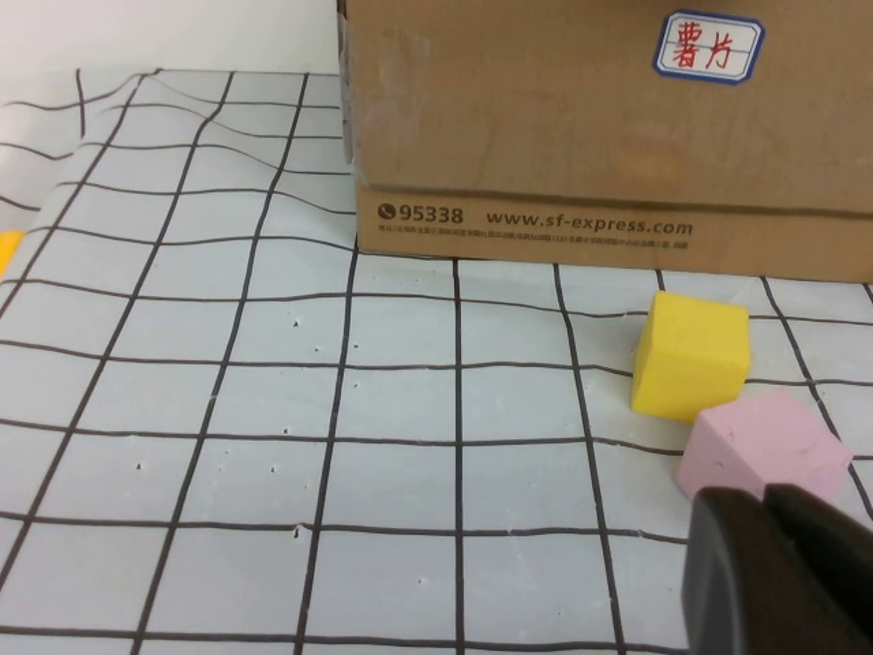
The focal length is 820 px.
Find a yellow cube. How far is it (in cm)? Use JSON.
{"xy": [692, 367], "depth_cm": 30.6}
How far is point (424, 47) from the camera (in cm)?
32.8
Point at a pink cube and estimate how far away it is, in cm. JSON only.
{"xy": [756, 442], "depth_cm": 27.1}
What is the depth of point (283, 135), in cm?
49.8
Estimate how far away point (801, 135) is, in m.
0.343
